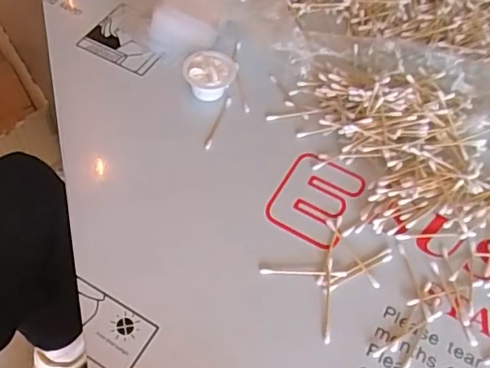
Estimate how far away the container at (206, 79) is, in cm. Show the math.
Opposite edges: (182, 72), (237, 72)
Real size ≈ 5.8 cm
Size in the image = 237 - 182 = 55 px
Focal length ≈ 510 px
Depth = focal length * real size / size in the image = 510 * 5.8 / 55 = 53.8 cm
